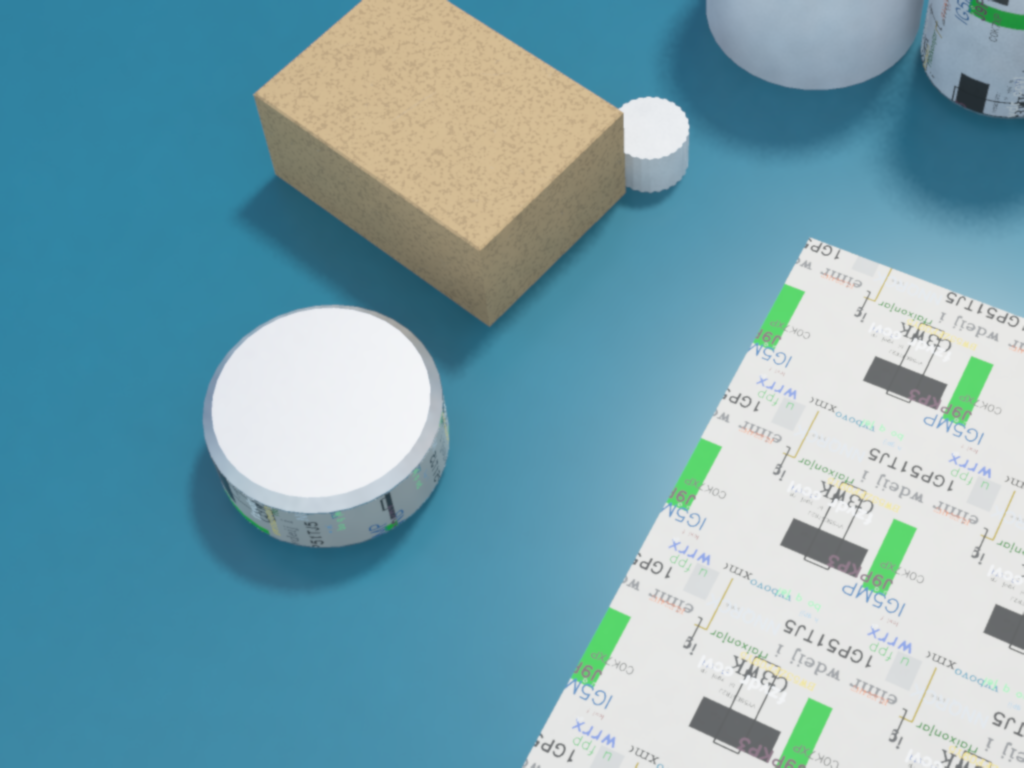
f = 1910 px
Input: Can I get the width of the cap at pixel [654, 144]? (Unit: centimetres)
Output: approx. 2.4 cm
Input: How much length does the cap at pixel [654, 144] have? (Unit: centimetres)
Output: approx. 3.6 cm
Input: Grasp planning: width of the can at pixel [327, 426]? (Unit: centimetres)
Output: approx. 8.3 cm
